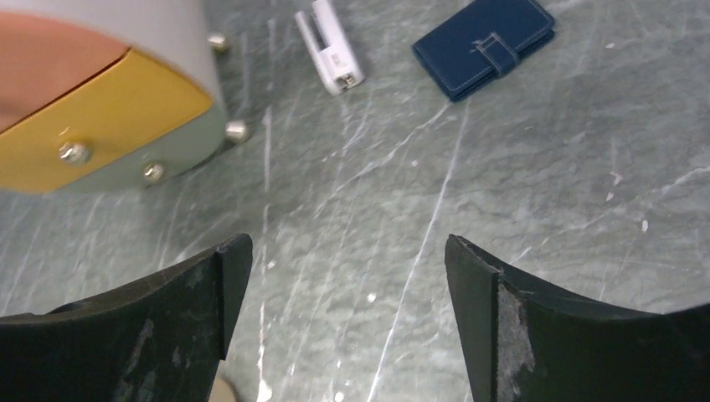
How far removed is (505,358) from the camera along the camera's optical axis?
0.291 ft

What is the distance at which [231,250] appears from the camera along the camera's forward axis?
132 millimetres

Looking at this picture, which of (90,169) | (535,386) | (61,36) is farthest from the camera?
(90,169)

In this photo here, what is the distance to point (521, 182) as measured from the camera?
0.310m

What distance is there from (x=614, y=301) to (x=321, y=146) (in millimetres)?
290

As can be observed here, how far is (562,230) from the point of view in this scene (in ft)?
0.964

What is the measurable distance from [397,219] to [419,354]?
0.120m

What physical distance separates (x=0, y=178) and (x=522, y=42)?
1.555ft

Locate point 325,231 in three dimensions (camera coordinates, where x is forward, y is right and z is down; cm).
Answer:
(36.2, -3.6, 3.2)

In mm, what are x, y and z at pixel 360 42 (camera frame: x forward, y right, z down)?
(386, -1, -167)

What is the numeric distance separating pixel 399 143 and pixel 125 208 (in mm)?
360

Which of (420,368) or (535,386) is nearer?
(535,386)

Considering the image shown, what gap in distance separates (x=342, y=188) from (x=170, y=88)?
6.75 inches

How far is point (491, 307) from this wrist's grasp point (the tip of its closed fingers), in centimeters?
6.7

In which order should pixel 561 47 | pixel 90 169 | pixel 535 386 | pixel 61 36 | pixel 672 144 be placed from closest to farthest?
1. pixel 535 386
2. pixel 61 36
3. pixel 672 144
4. pixel 561 47
5. pixel 90 169

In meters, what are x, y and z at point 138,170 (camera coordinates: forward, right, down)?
(0.375, -0.232, -0.030)

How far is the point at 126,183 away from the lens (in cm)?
39.7

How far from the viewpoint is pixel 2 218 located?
537mm

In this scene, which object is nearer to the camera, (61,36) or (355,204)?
(61,36)

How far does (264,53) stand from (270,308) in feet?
0.953

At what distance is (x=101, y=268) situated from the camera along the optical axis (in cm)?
45.4

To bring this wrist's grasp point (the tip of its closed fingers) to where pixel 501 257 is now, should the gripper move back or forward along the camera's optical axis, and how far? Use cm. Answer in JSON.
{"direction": "forward", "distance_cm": 15.6}

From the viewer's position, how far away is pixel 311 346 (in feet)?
1.136

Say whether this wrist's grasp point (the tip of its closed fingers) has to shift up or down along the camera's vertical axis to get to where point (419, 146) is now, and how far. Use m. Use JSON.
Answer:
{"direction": "up", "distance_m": 0.069}

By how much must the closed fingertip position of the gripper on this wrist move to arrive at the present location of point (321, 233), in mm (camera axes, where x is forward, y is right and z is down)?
(214, -35, 15)

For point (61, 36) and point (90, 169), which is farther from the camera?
point (90, 169)

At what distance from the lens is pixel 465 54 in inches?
12.72
